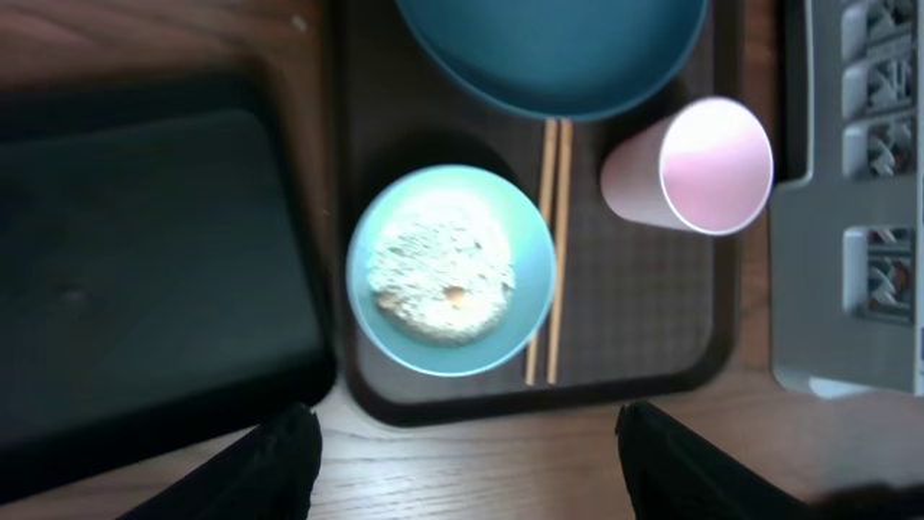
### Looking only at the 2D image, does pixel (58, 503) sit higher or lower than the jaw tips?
lower

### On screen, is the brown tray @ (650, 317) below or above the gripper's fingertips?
above

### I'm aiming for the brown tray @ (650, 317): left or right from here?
right

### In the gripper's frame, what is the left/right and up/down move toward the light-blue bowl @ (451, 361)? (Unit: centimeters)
0.8 centimeters to the left, 11.0 centimeters down

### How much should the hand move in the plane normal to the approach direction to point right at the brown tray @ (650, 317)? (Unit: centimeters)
14.1 centimeters to the right, 12.3 centimeters down

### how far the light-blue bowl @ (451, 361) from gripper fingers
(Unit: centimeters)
roughly 19.5 centimeters

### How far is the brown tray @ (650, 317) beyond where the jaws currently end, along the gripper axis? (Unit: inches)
roughly 9.1 inches

